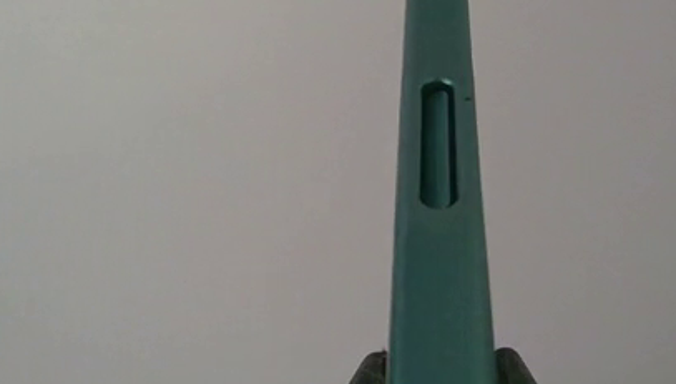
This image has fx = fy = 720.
<question>Depth reading at the point at (371, 196)? Tell me briefly.</question>
<answer>Close to 573 mm.</answer>
<question>Guess how far the point at (331, 153) is from the lens. Tell me briefly.</question>
<answer>Estimated at 563 mm.</answer>
<question>What distance is the point at (597, 376) from the camera at? Tell me briefly.</question>
<answer>About 614 mm from the camera.</answer>
<question>Give me the depth of the point at (560, 210). Answer in a sentence.</question>
<answer>It's roughly 548 mm from the lens.</answer>
<question>Could you estimate how far the point at (374, 248) is from the camera? Answer in a sentence.</question>
<answer>Its depth is about 595 mm.</answer>
<question>Please compute the straight-line distance between the point at (587, 128) and the point at (331, 153). Answer in a sentence.</question>
<answer>They're about 195 mm apart.</answer>
<question>How far is the point at (578, 67) from me, looking through this camera? Answer in a sentence.</question>
<answer>The depth is 492 mm.</answer>
<question>i need the depth for the point at (587, 128)
Answer in a sentence.</question>
<answer>It's roughly 513 mm from the lens.</answer>
